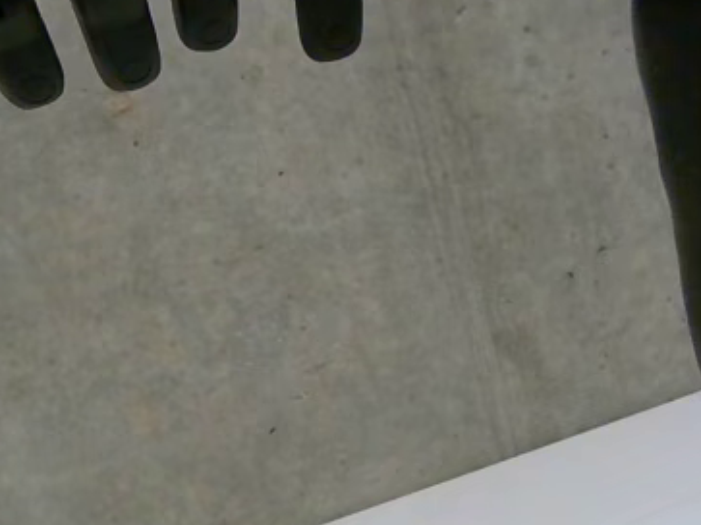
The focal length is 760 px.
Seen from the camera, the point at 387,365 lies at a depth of 691mm.
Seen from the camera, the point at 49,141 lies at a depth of 623mm.
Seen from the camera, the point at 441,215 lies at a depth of 687mm.
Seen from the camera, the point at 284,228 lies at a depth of 663mm.
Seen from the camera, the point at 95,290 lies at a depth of 641mm.
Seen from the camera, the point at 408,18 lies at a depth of 664mm.
